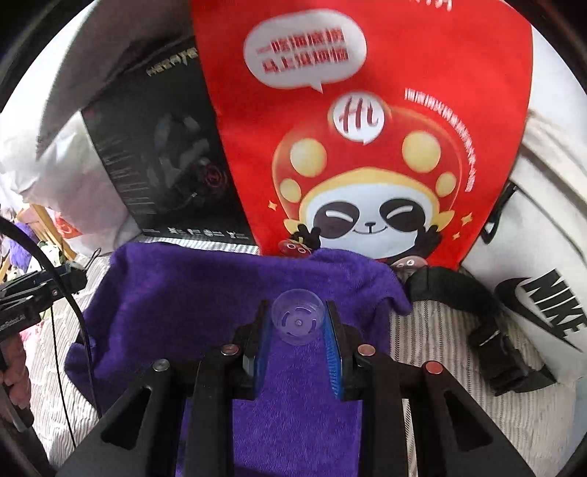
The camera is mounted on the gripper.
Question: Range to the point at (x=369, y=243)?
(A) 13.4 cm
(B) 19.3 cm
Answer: B

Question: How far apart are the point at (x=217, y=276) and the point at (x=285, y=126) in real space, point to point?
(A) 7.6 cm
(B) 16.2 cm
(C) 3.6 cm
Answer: B

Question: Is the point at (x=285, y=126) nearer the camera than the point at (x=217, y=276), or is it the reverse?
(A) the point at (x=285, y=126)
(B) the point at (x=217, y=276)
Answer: A

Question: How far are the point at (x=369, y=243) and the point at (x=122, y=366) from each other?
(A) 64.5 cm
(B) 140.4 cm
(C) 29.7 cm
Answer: C

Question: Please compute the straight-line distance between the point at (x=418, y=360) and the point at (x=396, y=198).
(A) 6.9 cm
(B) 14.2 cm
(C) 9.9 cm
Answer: B

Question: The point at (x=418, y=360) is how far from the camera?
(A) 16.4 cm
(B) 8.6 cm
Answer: A

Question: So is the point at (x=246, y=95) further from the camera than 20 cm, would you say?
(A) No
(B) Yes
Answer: A

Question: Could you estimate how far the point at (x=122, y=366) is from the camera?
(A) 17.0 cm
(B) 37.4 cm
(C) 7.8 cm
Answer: A

